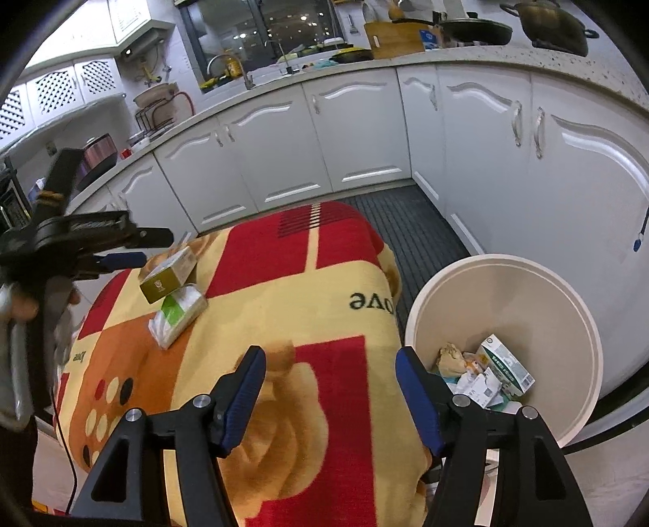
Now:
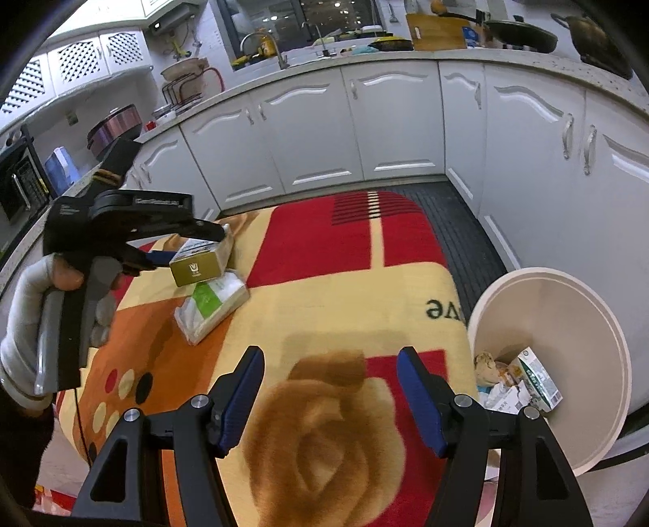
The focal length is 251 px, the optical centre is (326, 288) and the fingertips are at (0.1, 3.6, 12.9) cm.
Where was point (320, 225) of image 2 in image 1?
[268, 238]
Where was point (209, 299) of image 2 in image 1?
[175, 310]
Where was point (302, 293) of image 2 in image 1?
[248, 298]
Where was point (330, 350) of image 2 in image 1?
[267, 343]
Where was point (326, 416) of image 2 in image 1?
[262, 398]
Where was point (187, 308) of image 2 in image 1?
[158, 319]
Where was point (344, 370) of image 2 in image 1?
[276, 358]
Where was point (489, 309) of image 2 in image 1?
[435, 299]
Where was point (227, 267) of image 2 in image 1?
[187, 282]
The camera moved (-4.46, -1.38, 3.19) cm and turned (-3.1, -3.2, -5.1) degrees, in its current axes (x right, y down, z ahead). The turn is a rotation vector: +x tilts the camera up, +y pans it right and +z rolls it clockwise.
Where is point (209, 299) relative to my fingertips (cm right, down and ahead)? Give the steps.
Match in image 1: (175, 310)
Lens distortion: too large to triangulate
Depth by eye ≈ 21.6 cm
Right of the camera ≈ -10.9 cm
Down from the camera ≈ 1.1 cm
From the fingertips = (right, down, depth) − fingertips = (-10.9, 1.1, 21.6) − (0.1, 3.6, 12.9) = (-11.0, -2.5, 8.7) cm
Would the fingertips close on that exact spot? no
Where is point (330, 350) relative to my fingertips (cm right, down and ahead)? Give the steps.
Match in image 1: (267, 343)
Lens distortion: small
Without the rotation = (267, 343) rotated by (3.1, 3.2, 5.1) degrees = (278, 324)
Disparity in x = 278 − 330 = -52 px
Pixels from centre = 278 − 326 = -48 px
Depth = (focal length × move right − pixels from centre × move ahead) / disparity = (251 × (-4.46) − (-48) × 3.19) / (-52) = (-1119.46 − (-153.12)) / (-52) = -966.34 / (-52) = 18.6 cm
Right of the camera = (x − centre x) × depth / focal length = (330 − 326) × 18.6 / 251 = 0.3 cm
Down from the camera = (y − centre y) × depth / focal length = (350 − 288) × 18.6 / 251 = 4.6 cm
From the fingertips = (right, down, depth) − fingertips = (0.3, 4.6, 18.6) − (0.1, 3.6, 12.9) = (0.2, 1.0, 5.7) cm
Would the fingertips close on that exact spot? no
